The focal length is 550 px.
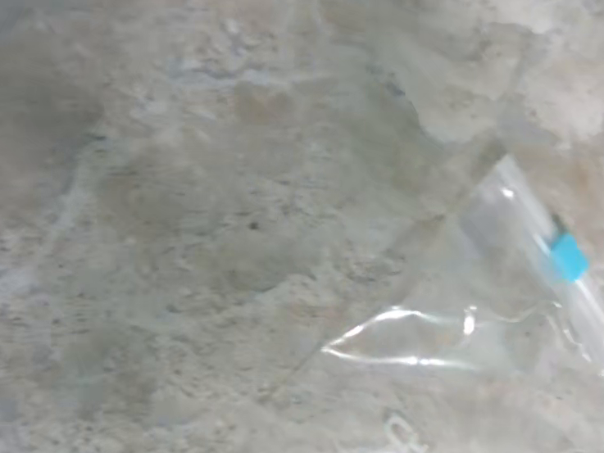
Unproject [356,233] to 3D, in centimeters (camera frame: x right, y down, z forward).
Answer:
(1.6, 0.2, 15.3)

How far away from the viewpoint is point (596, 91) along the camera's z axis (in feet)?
0.58

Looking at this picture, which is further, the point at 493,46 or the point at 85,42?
the point at 493,46

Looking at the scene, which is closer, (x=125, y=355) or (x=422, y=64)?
(x=125, y=355)

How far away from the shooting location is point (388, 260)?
155mm

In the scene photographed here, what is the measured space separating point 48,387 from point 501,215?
12.7cm

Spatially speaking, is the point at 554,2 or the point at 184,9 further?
the point at 554,2

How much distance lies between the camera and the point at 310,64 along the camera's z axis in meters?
0.15

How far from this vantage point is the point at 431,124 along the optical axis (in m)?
0.16

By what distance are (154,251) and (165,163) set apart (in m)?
0.02

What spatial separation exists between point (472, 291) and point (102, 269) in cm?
10.0

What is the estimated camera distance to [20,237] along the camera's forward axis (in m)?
0.13

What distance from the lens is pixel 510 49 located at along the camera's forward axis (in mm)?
168

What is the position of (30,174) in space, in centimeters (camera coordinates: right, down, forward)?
(-5.7, -1.0, 13.5)

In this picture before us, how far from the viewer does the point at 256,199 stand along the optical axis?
14.7 centimetres

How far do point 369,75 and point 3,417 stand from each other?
0.381ft

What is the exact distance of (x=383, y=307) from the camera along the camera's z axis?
15.4 centimetres

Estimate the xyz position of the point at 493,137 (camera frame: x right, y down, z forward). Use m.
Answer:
(0.060, -0.026, 0.165)

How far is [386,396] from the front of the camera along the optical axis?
15.3 cm

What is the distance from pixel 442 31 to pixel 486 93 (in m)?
0.02

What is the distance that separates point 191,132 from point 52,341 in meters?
0.05
